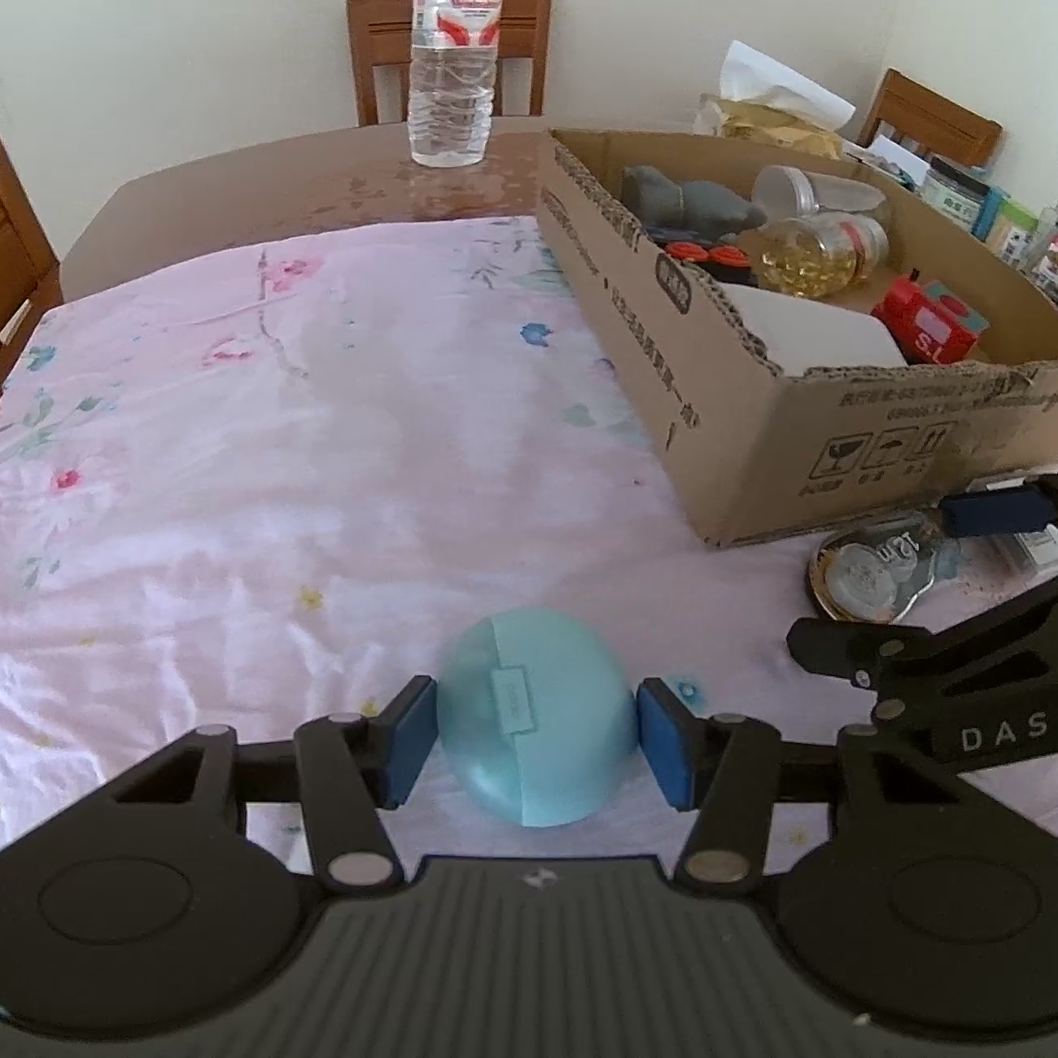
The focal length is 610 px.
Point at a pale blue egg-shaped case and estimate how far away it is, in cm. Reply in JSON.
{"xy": [539, 717], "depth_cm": 13.4}
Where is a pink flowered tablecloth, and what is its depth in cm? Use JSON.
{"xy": [221, 456], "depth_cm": 20.7}
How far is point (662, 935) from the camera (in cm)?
4.9
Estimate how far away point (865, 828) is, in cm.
6.0
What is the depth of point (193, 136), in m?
0.84
